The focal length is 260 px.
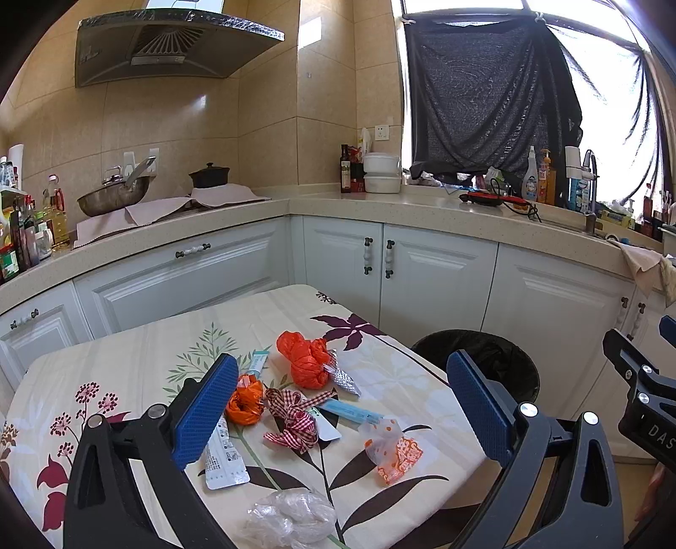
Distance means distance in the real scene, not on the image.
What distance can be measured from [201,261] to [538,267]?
937 mm

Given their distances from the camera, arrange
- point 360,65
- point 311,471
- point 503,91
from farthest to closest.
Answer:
point 360,65, point 503,91, point 311,471

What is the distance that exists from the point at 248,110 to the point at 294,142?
1.441 ft

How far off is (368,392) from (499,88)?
137.2 cm

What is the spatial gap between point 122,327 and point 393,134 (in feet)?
4.559

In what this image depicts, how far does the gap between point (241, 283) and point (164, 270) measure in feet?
0.950

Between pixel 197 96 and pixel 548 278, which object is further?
pixel 197 96

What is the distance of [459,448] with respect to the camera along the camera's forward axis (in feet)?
0.687

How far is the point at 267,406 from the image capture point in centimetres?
27.5

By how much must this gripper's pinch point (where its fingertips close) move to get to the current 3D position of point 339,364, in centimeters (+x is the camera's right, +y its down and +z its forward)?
(-0.3, 7.7, 22.0)

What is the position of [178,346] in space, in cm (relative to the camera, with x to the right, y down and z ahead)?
(-28.0, 10.8, 37.3)

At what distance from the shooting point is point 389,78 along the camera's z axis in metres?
1.022

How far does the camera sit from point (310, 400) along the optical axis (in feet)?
0.883

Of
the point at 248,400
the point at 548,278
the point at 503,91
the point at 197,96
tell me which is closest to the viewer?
the point at 248,400

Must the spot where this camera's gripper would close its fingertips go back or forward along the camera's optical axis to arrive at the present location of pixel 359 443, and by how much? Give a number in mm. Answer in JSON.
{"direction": "forward", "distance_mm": 99}

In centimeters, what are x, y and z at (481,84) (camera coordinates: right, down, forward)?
(67.4, -96.5, 83.8)

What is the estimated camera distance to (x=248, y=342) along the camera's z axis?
1.299ft

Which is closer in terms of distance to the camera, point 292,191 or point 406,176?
point 292,191

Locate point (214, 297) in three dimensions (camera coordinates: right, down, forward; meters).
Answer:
(-0.417, 0.046, 0.777)

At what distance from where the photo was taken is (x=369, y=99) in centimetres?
113.1

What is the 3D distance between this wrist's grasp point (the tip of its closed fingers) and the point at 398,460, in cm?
15.4

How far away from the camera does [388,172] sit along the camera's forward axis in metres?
1.096

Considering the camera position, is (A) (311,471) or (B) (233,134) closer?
(A) (311,471)

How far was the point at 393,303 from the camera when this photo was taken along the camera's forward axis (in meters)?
0.814

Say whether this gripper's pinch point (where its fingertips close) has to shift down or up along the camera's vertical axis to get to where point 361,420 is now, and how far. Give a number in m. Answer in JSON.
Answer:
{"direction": "down", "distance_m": 0.110}

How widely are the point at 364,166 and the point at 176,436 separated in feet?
4.027

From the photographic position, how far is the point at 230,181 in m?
1.247
